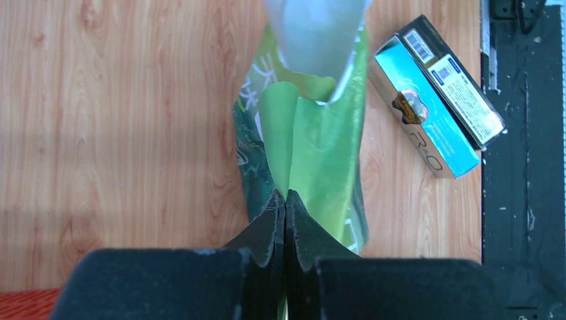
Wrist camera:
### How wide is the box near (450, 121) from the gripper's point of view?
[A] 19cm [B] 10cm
B

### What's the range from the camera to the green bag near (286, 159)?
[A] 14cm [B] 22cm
A

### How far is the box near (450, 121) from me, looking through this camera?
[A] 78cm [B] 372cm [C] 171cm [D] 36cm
D

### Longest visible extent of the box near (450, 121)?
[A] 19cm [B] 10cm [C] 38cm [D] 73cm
A

